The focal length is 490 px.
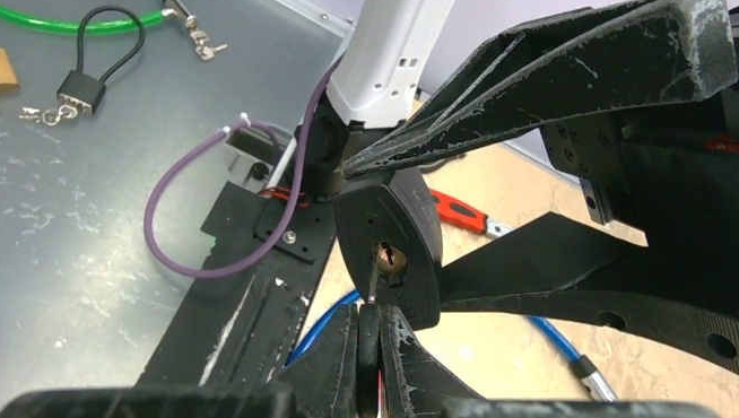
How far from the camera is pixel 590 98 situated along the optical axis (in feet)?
0.402

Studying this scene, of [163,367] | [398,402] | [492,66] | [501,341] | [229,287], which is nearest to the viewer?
[398,402]

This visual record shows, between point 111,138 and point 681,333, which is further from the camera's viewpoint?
point 111,138

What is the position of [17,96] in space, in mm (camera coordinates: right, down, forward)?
(-334, -106, 472)

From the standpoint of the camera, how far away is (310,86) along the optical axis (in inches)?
25.00

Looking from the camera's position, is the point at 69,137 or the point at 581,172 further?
the point at 69,137

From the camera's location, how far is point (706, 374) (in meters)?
0.667

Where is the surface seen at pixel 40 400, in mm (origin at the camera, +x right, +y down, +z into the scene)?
(-22, 13, 33)

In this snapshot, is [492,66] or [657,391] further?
[657,391]

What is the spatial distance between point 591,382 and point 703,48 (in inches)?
21.65

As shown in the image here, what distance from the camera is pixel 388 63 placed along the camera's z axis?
0.389 m

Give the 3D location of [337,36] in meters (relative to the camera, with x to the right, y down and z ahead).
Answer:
(-0.046, -0.243, 0.708)

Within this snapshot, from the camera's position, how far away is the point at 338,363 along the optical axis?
91mm

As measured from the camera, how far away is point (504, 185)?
69.7 centimetres

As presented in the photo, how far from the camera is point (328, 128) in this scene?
0.443 metres

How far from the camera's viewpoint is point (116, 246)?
439mm

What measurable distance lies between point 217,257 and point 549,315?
36.9 centimetres

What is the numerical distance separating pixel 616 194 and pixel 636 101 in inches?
2.91

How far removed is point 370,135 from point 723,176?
32.8 centimetres

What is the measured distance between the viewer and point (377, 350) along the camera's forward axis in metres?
0.102

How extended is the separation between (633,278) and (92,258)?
42.6 cm

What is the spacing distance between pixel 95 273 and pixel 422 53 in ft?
1.086

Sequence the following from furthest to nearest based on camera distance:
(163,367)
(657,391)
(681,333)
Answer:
(657,391)
(163,367)
(681,333)
